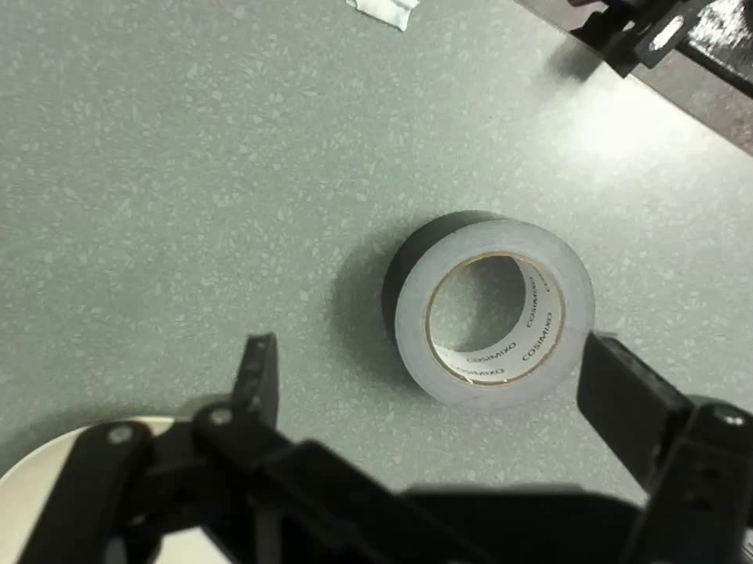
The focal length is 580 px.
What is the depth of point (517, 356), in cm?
36.3
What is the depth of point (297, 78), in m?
0.351
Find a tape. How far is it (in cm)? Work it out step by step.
Pixel: (496, 377)
Opposite edges: (460, 405), (511, 220)
Size in the image = sqrt((511 - 460)**2 + (405 - 220)**2) = 192 px
Actual size ~ 11.3 cm
Distance = focal length * actual size / size in the image = 580 * 11.3 / 192 = 34.1 cm
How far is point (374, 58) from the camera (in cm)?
35.0
